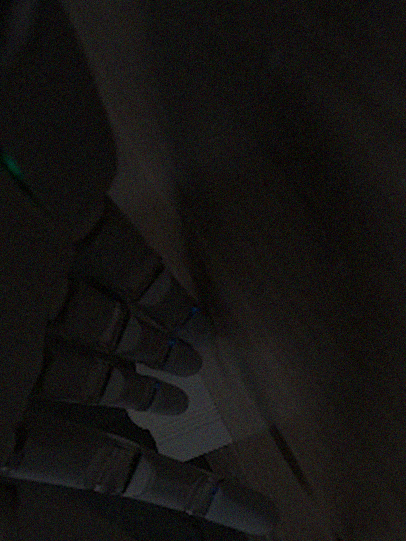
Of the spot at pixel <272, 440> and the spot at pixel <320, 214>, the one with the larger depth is the spot at pixel <272, 440>.
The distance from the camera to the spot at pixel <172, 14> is 106 millimetres.
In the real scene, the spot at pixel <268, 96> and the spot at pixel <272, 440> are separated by 129 millimetres, point to point.
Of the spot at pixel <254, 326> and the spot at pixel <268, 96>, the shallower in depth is the spot at pixel <268, 96>.
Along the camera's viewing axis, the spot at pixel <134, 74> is 150 millimetres out.
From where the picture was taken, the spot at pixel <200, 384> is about 283 millimetres away.
